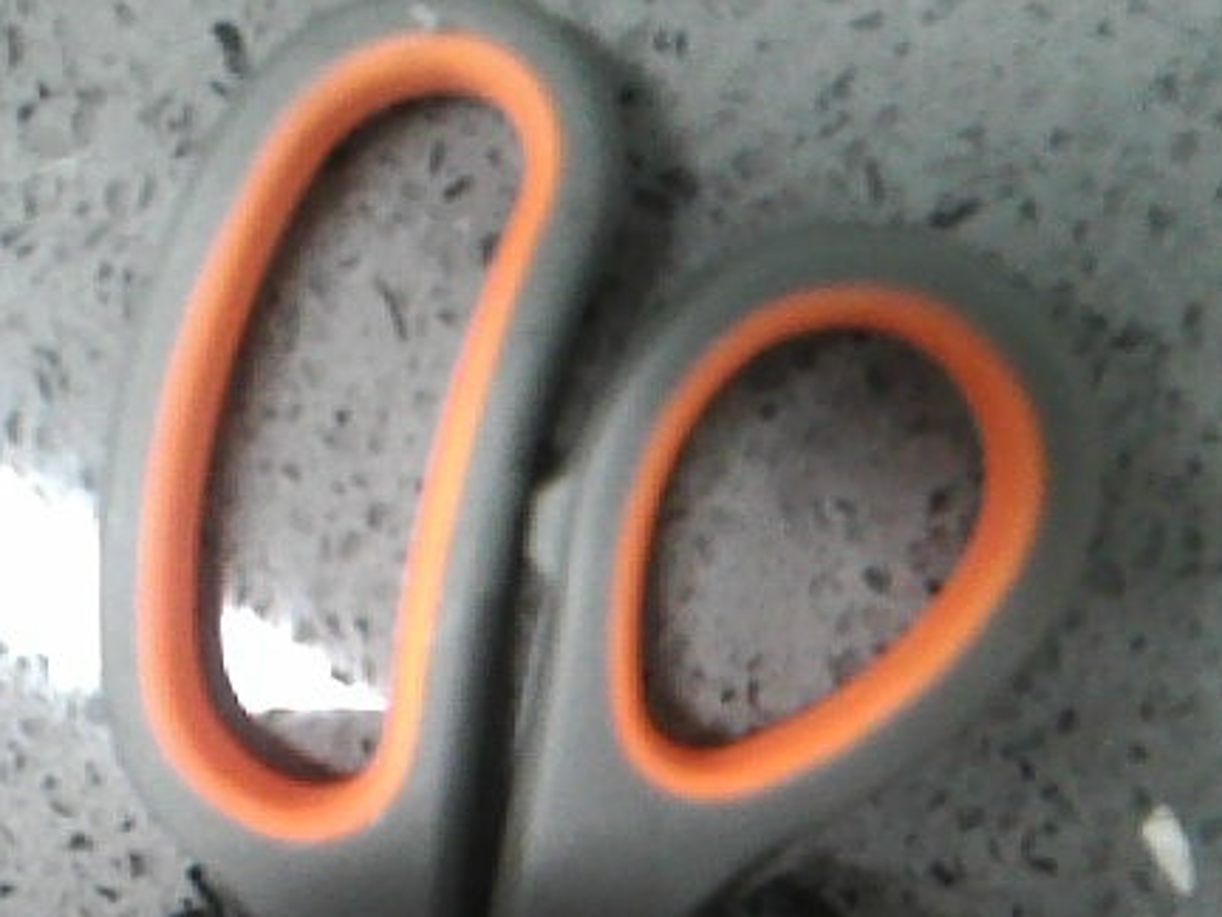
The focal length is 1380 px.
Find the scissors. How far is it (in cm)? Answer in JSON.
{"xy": [465, 907], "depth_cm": 11.9}
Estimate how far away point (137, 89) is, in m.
0.12
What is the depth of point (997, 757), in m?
0.12
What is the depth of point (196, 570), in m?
0.12
